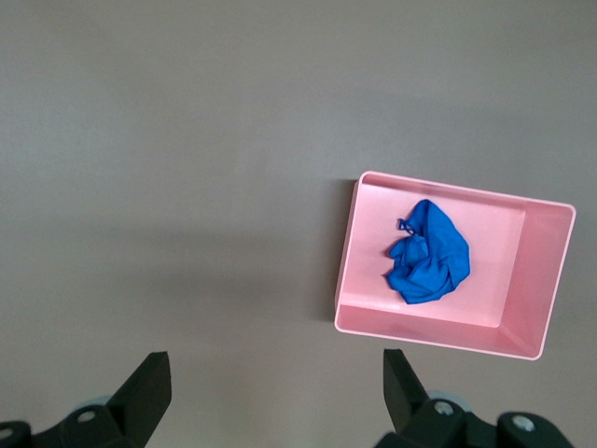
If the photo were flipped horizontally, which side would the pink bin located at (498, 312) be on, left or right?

left

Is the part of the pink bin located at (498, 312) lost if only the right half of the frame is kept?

no

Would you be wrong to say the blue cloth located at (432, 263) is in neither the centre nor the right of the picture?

yes

